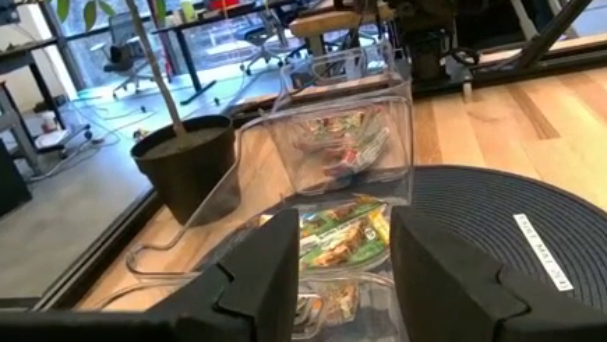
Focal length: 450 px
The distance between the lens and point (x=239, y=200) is 54.3 centimeters.
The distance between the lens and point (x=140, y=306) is 41.4 centimeters.
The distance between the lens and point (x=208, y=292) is 6.6 centimeters.
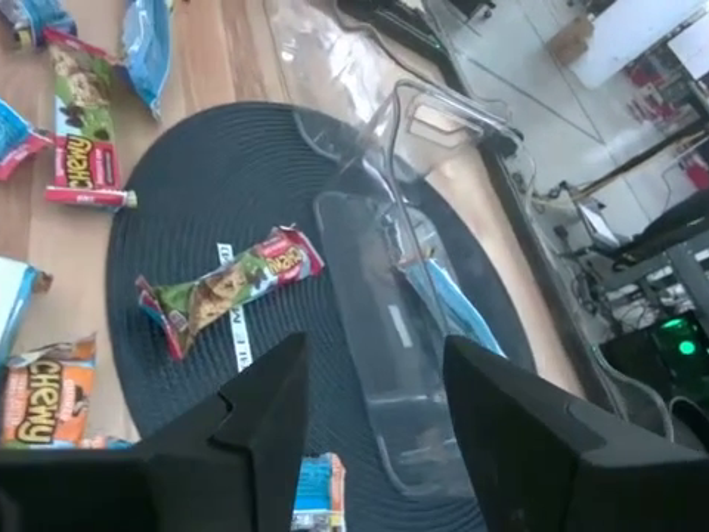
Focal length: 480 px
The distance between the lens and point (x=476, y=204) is 54.5 centimeters.
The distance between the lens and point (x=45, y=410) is 17.1 centimeters.
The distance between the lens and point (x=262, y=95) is 38.5 centimeters.
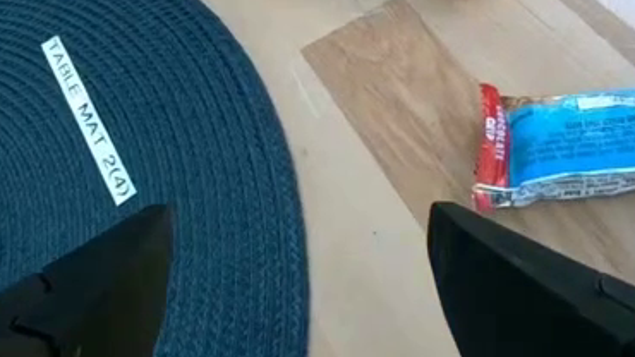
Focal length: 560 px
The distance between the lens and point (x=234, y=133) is 20.7 centimeters.
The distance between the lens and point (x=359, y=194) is 19.2 centimeters.
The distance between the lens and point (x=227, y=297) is 18.3 centimeters.
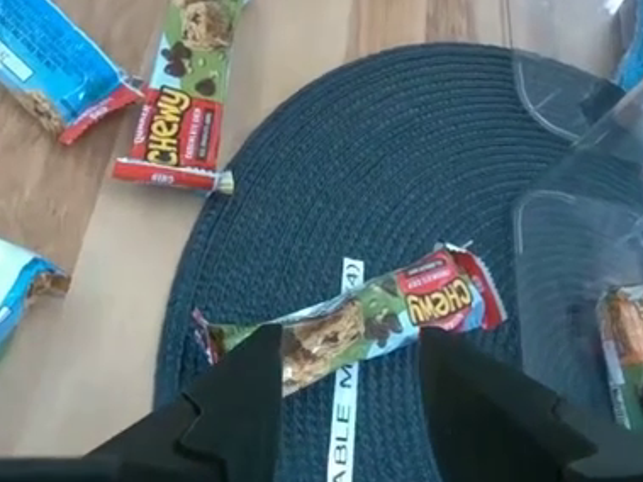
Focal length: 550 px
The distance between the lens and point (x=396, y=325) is 19.4 centimeters.
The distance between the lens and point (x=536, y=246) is 26.0 centimeters.
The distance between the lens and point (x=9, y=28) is 18.7 centimeters.
